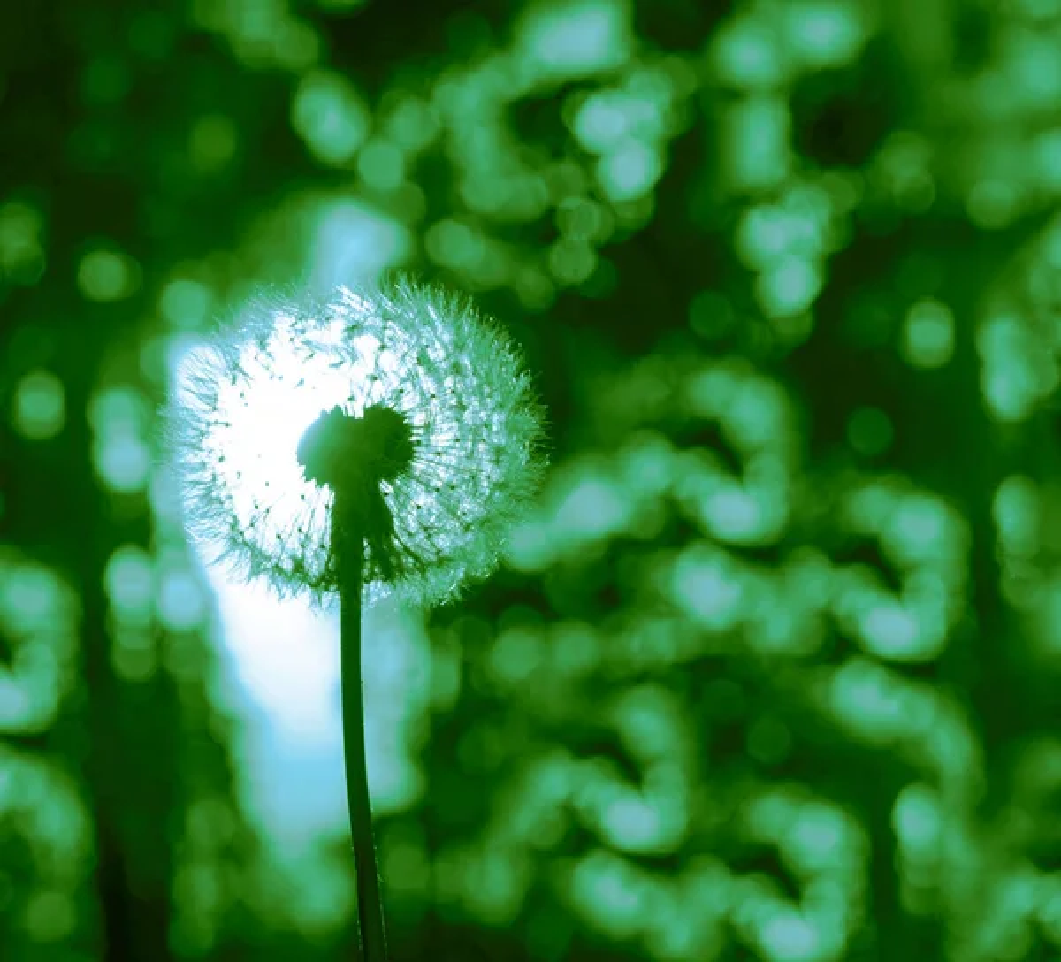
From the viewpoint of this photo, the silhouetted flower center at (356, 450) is 7.9 inches away.
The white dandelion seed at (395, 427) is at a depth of 8.0 inches.
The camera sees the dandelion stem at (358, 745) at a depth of 8.0 inches.
